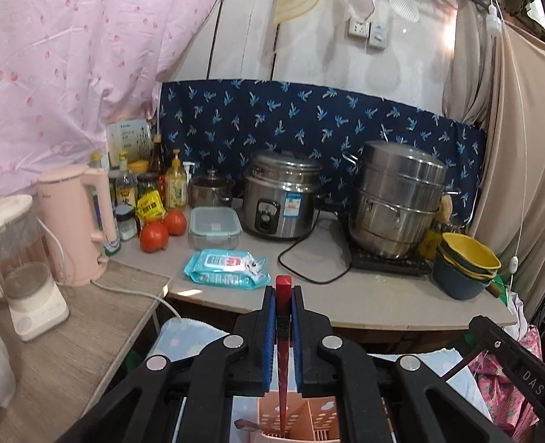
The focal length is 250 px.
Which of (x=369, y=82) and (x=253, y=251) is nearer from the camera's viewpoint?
(x=253, y=251)

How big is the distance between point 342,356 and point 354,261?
658 millimetres

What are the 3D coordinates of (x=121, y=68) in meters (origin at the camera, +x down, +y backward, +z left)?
(-0.520, -0.625, 0.518)

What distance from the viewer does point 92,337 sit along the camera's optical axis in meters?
0.32

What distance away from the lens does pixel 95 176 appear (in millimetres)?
387

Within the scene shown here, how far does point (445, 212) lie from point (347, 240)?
37.9 cm

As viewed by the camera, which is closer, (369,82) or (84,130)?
(84,130)

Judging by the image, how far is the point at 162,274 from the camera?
1.867ft

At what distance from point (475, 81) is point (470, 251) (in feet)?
2.48

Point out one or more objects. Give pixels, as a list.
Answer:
- slim red plastic chopstick (283,370)

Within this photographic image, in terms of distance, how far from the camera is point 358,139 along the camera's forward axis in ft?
2.97

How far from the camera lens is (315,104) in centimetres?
87.1

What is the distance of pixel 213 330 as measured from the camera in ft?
1.52

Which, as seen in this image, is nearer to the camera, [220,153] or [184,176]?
[184,176]

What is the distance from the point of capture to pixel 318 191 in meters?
0.79

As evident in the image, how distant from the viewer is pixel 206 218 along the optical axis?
739 millimetres

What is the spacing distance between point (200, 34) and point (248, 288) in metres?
1.10

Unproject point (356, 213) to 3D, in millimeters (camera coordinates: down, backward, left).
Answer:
(-26, -732, -254)
